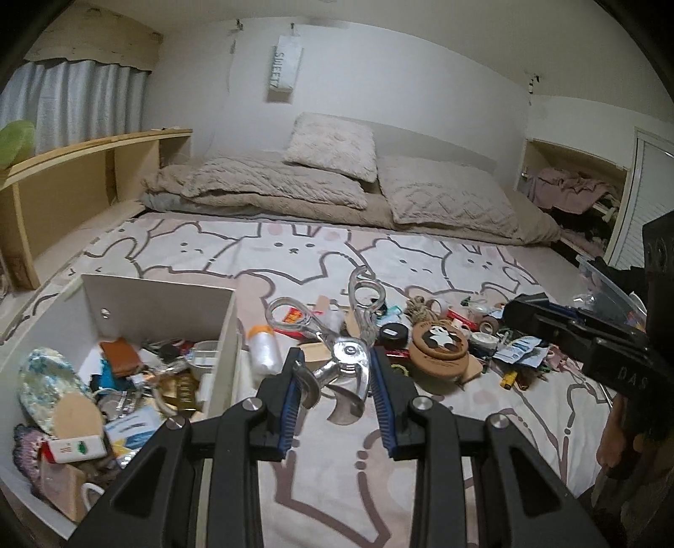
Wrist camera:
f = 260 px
What's the distance from my viewpoint to the bedspread at x=484, y=404?
approx. 0.31 metres

How far is the spot at pixel x=464, y=173 from me, looking through this camera?
approx. 1.06 metres

Estimate how far from the lens the wallet at x=122, y=358 is.
approx. 0.24 metres

Depth to the spot at pixel x=268, y=218, please.
approx. 0.83 metres

Estimate the real-world distance between the bedspread at x=484, y=404 and the wallet at x=122, y=358.
approx. 0.50 metres

I'm wondering how far the spot at pixel x=347, y=466 is from the spot at pixel x=184, y=430.
approx. 0.23 metres

Is the spot at pixel x=292, y=483 in excess of 0.14 metres from the lens? Write 1 for yes and 0 for no.
1

For this image, is the camera closer to the spot at pixel x=347, y=466 or not, when compared with the spot at pixel x=501, y=344? Write 1 for yes and 0 for no.
1

